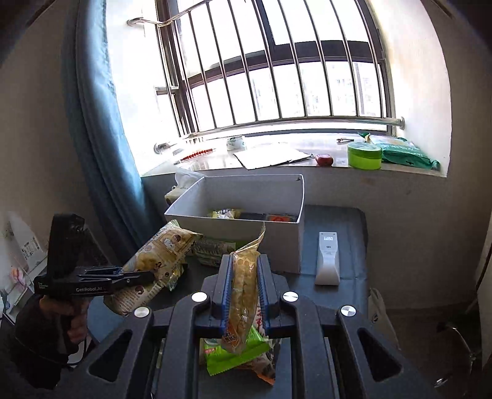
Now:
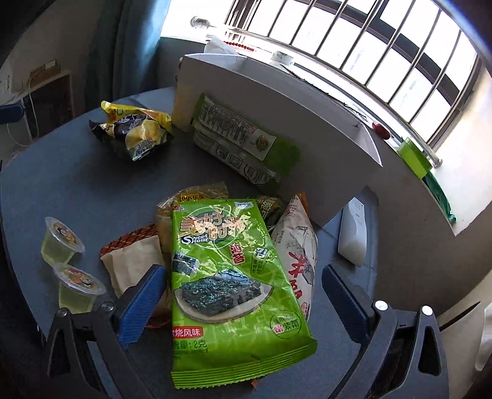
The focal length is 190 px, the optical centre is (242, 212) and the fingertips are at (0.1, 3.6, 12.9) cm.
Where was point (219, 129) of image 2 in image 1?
[207, 252]
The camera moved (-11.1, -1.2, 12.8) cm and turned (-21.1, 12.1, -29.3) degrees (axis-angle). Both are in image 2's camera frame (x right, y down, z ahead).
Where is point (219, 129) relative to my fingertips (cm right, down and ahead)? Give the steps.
Same point in image 1: (207, 252)
Lens distortion: small
Corrected for the turn = (207, 252) rotated by (21.1, -12.1, 29.3) degrees = (166, 149)
Shift in x = 166 - 219 = -53 px
Pixels from centre = 166 - 242 = -76 px
Depth = (focal length * move right - pixels from centre * move ahead) / shift = (190 * (-11.1) - (-76) * 12.8) / (-53) = (-2109 - (-972.8)) / (-53) = -1136.2 / (-53) = 21.4 cm
Right of the camera ~ -2.8 cm
Down from the camera ~ -10.2 cm
From the fingertips = (right, down, depth) - fingertips = (-2.8, -10.2, 21.4) - (0.1, 3.6, 12.9) = (-2.9, -13.8, 8.5) cm
Would the fingertips close on that exact spot? no
